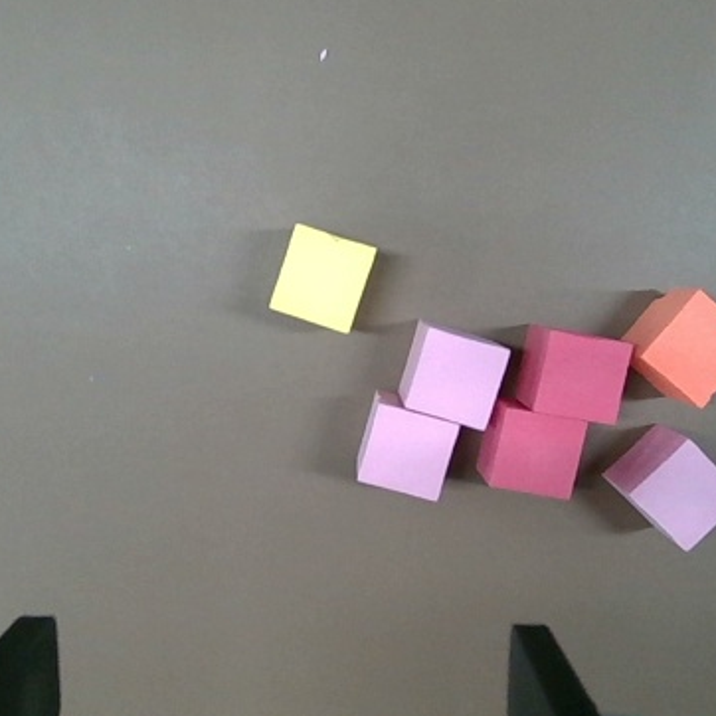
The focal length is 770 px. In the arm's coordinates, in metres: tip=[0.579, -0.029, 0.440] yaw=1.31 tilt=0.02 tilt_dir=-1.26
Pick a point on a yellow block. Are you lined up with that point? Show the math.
Yellow block: pixel (327, 277)
Spot straight below the gripper: (329, 397)
Gap right in the image ≈ 0.002 m
Gap up in the image ≈ 0.093 m
Image right, in the arm's axes = (cos(yaw), sin(yaw)) = (cos(1.31), sin(1.31)) = (0.258, 0.966)
Image up, in the arm's axes = (-sin(yaw), cos(yaw)) = (-0.966, 0.258)
Move = gap right * image right + gap up * image up = 0.002 * (0.258, 0.966) + 0.093 * (-0.966, 0.258) = (-0.089, 0.026) m
Target = tip + move = (0.579, -0.029) + (-0.089, 0.026) = (0.490, -0.003) m
Length of the move = sqrt((-0.089)^2 + 0.026^2) = 0.093 m
Lined up (within 0.02 m)? 0.093 >= 0.02, so no
